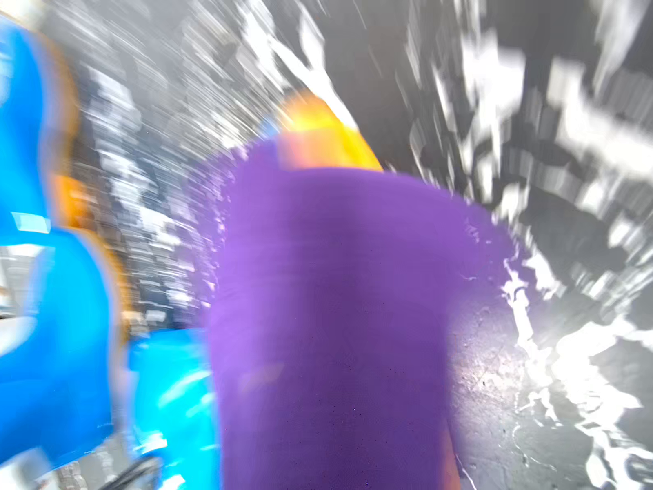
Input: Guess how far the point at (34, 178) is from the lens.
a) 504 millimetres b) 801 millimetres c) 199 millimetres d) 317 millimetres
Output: d
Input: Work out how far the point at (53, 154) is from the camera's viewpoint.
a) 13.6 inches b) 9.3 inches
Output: a
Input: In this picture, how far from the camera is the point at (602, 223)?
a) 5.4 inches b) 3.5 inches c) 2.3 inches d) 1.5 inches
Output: a
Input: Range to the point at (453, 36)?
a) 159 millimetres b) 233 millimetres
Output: a
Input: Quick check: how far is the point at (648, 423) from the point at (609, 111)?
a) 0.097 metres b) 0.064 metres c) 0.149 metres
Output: c
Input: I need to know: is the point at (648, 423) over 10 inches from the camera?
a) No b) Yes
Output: a
